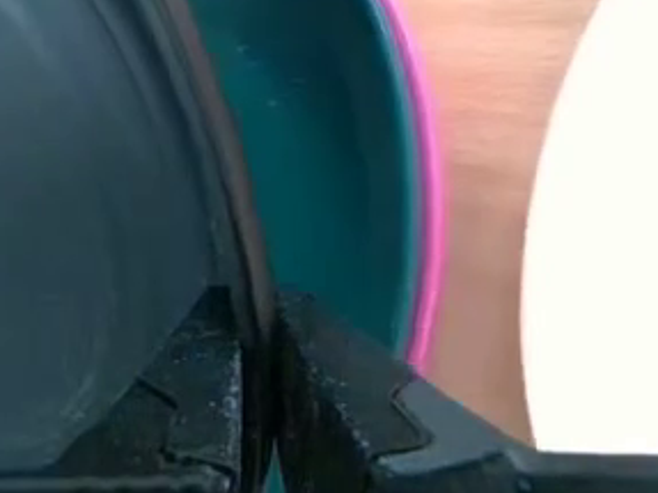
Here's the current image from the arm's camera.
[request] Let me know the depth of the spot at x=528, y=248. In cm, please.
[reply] 16 centimeters
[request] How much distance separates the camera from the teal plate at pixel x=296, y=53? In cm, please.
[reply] 16 centimeters
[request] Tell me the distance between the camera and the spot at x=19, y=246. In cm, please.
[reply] 13 centimeters
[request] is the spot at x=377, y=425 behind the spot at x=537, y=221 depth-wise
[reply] no
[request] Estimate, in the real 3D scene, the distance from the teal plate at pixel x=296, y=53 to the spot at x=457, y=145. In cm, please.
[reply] 4 centimeters
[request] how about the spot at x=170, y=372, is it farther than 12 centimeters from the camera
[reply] no
